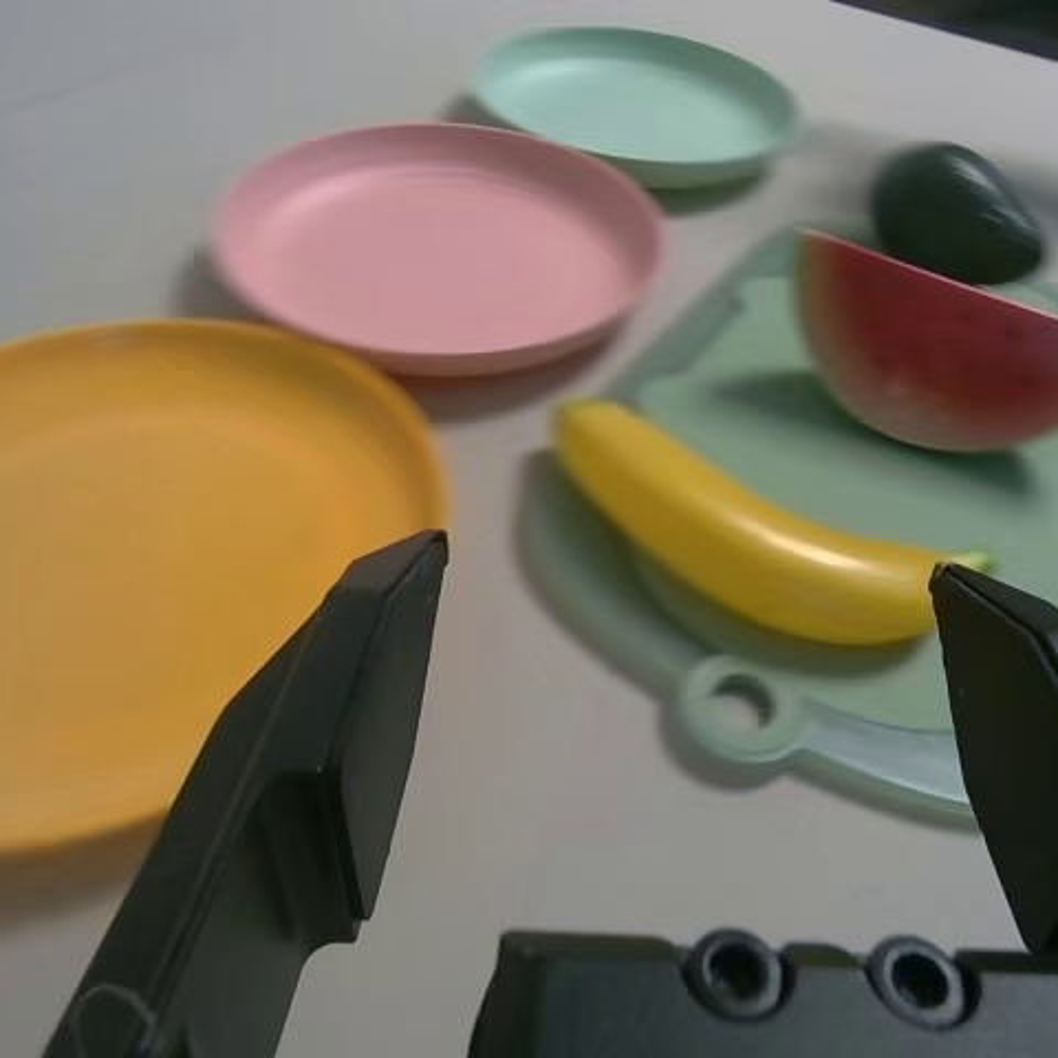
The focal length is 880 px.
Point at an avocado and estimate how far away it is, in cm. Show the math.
Pixel: (948, 214)
Opposite edges: (877, 184), (1043, 243)
Span in the image = √((1043 - 877)² + (243 - 184)²) = 176 px
True span ≈ 8.4 cm
Depth = focal length × true span / span in the image = 880 × 8.4 / 176 = 42.0 cm
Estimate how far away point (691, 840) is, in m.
0.240
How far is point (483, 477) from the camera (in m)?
0.321
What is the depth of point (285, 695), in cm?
8.6
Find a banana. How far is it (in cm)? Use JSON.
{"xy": [810, 583], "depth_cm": 25.6}
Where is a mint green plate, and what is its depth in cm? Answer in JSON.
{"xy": [668, 109], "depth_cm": 53.9}
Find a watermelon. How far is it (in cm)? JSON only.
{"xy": [948, 364], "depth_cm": 31.6}
